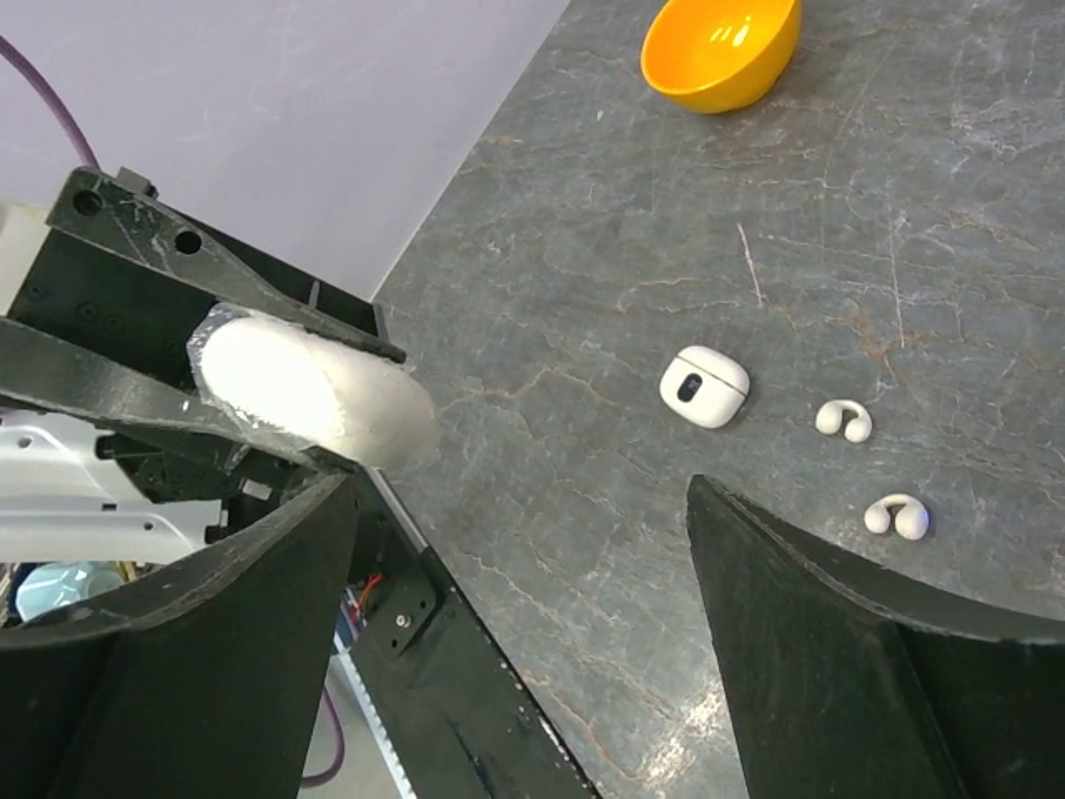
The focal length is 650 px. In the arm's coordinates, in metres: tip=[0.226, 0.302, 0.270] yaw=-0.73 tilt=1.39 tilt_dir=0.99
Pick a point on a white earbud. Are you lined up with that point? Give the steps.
White earbud: pixel (829, 416)
Where the gripper would land, going straight down: (830, 620)
Offset right in the picture ~ 0.024 m
Offset up in the picture ~ 0.102 m
Picture right, in the arm's axes = (cos(yaw), sin(yaw)) = (cos(-0.73), sin(-0.73)) = (0.745, -0.667)
Picture up, in the arm's axes = (-sin(yaw), cos(yaw)) = (0.667, 0.745)
Move = offset right * picture right + offset up * picture up = 0.024 * (0.745, -0.667) + 0.102 * (0.667, 0.745) = (0.086, 0.060) m
Goal = tip + move = (0.226, 0.302) + (0.086, 0.060) = (0.312, 0.362) m
Distance to move = sqrt(0.086**2 + 0.060**2) = 0.105 m
Lined up (within 0.02 m)? 0.105 >= 0.02, so no
